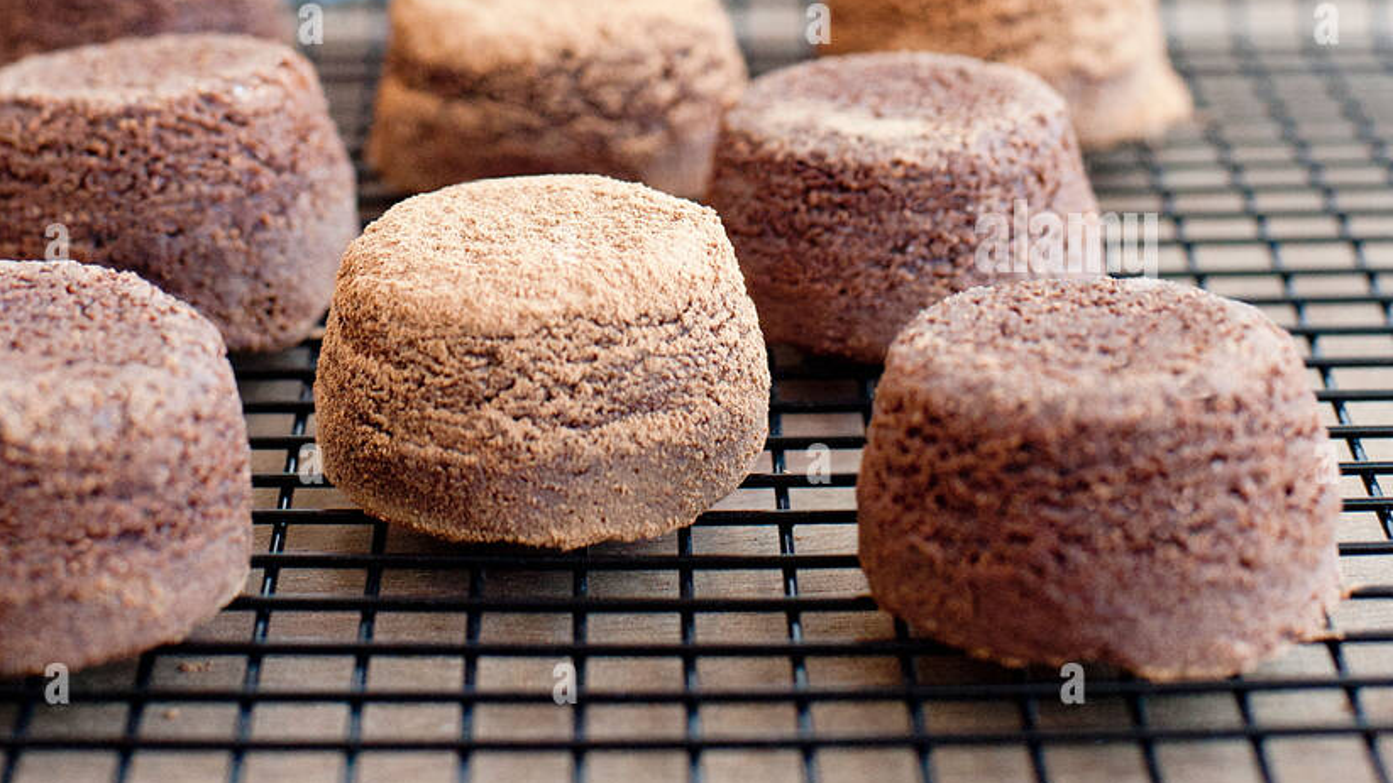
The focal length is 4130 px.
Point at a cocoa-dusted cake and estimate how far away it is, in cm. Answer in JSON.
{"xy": [1099, 481], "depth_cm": 49.6}
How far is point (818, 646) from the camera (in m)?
0.502
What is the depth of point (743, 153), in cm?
60.0
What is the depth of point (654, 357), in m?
0.534
